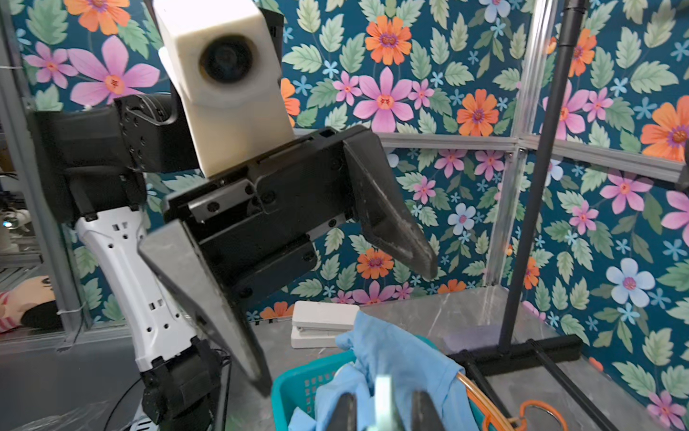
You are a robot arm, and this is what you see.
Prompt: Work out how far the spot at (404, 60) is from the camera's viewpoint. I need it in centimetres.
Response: 70.9 cm

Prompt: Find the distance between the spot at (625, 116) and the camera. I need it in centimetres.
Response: 55.7 cm

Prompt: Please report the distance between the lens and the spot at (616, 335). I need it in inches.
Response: 23.1 in

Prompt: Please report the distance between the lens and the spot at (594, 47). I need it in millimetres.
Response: 618 mm

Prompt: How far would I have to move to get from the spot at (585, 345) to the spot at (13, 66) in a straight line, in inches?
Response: 45.6 in

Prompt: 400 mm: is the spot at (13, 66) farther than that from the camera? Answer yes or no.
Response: yes

